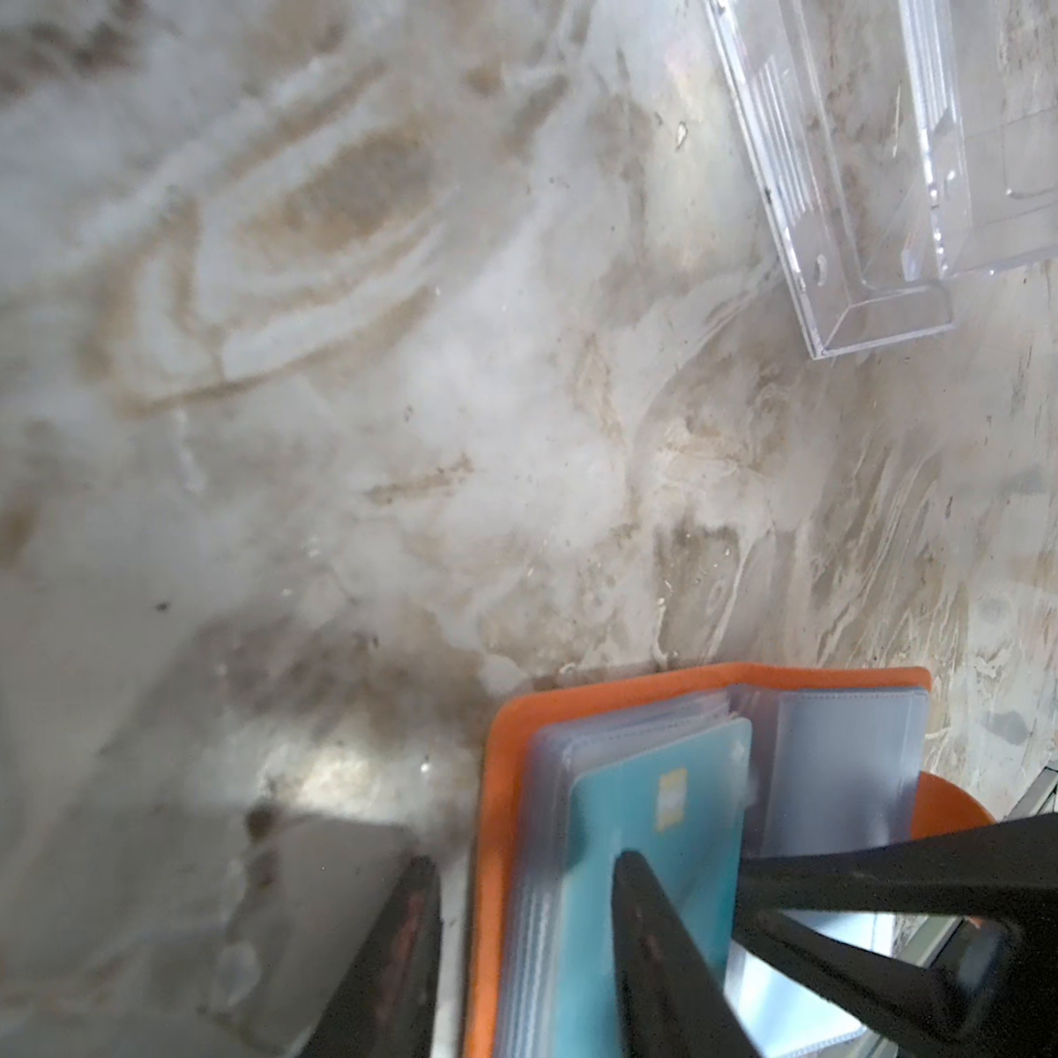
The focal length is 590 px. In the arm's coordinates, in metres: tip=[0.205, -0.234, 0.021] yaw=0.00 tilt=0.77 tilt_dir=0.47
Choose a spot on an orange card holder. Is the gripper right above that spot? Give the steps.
Orange card holder: at (495, 778)
Spot straight below the gripper: (483, 870)
Error right in the image ≈ 0.003 m
Error up in the image ≈ 0.014 m
Image right, in the arm's axes = (cos(yaw), sin(yaw)) = (cos(0.00), sin(0.00)) = (1.000, 0.000)
Image up, in the arm's axes = (-sin(yaw), cos(yaw)) = (0.000, 1.000)
Move = error right × image right + error up × image up = 0.003 × (1.000, 0.000) + 0.014 × (0.000, 1.000) = (0.003, 0.014) m
Goal = tip + move = (0.205, -0.234) + (0.003, 0.014) = (0.208, -0.220) m
Length of the move = √(0.003² + 0.014²) = 0.014 m
Lined up (within 0.02 m)? 0.014 < 0.02, so yes
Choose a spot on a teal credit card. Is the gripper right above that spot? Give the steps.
Teal credit card: at (652, 825)
Spot straight below the gripper: (483, 870)
Error right in the image ≈ 0.032 m
Error up in the image ≈ 0.000 m
Image right, in the arm's axes = (cos(yaw), sin(yaw)) = (cos(0.00), sin(0.00)) = (1.000, 0.000)
Image up, in the arm's axes = (-sin(yaw), cos(yaw)) = (0.000, 1.000)
Move = error right × image right + error up × image up = 0.032 × (1.000, 0.000) + 0.000 × (0.000, 1.000) = (0.032, 0.000) m
Goal = tip + move = (0.205, -0.234) + (0.032, 0.000) = (0.237, -0.234) m
Length of the move = √(0.032² + 0.000²) = 0.032 m
Lined up (within 0.02 m)? 0.032 ≥ 0.02, so no
